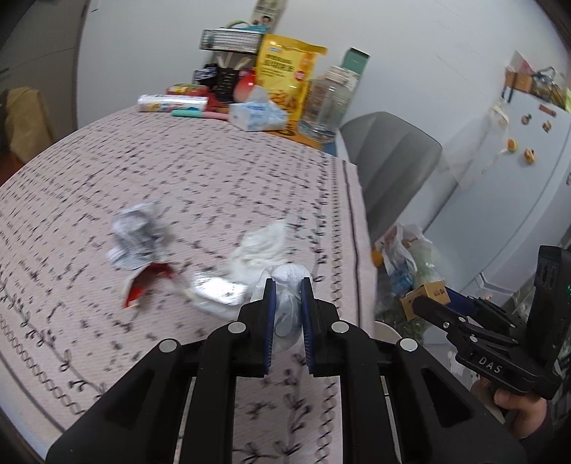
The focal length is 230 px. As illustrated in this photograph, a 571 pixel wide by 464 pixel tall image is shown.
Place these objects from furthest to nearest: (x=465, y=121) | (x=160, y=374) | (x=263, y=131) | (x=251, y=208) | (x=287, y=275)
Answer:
(x=465, y=121) → (x=263, y=131) → (x=251, y=208) → (x=287, y=275) → (x=160, y=374)

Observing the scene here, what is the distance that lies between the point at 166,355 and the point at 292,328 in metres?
0.073

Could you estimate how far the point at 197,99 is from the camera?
49.3 cm

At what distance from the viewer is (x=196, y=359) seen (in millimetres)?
67

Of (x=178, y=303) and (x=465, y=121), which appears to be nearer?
(x=178, y=303)

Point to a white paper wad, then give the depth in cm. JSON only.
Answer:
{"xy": [286, 287], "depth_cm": 12.7}

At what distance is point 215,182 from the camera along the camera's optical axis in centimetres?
31.7

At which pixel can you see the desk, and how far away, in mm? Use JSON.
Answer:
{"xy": [213, 177], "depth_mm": 326}

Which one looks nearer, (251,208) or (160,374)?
(160,374)

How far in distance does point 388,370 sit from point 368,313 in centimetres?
17.8

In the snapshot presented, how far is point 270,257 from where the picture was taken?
0.672 ft

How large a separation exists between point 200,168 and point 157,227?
0.597 feet

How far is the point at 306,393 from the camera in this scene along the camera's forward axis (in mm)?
149

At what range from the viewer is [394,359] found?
65 mm

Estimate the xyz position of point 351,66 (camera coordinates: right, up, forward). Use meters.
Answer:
(0.260, 0.649, 0.681)

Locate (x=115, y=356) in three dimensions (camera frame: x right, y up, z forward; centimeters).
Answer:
(-13.4, -9.9, 11.8)

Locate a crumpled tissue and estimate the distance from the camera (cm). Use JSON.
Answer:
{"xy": [259, 246], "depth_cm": 20.2}

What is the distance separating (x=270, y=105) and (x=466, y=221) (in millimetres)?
1006

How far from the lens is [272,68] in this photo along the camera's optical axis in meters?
0.562

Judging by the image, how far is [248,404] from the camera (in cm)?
13.1
